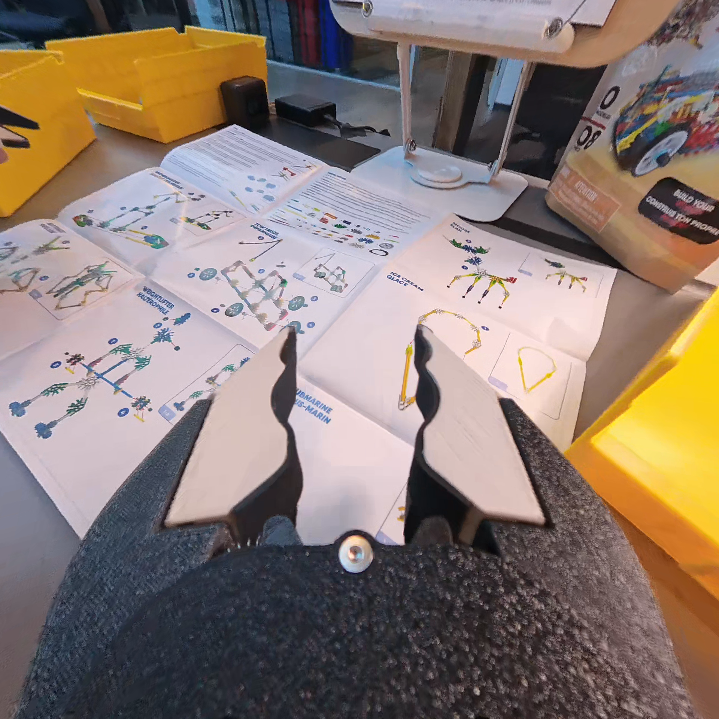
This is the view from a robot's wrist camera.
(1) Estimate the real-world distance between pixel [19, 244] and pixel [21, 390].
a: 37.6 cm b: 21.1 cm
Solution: b
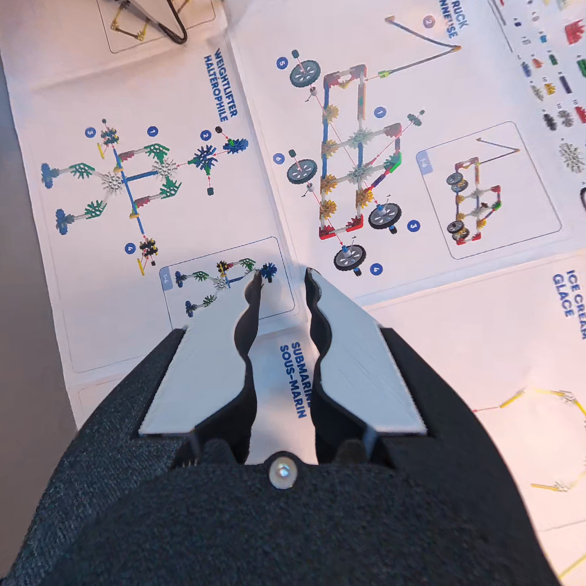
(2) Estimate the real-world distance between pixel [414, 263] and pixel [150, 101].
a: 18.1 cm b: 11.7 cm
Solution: a
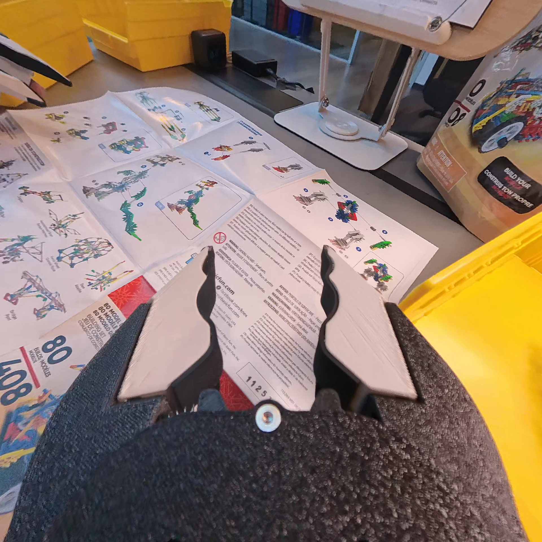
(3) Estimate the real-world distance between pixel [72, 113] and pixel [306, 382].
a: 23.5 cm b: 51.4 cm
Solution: b
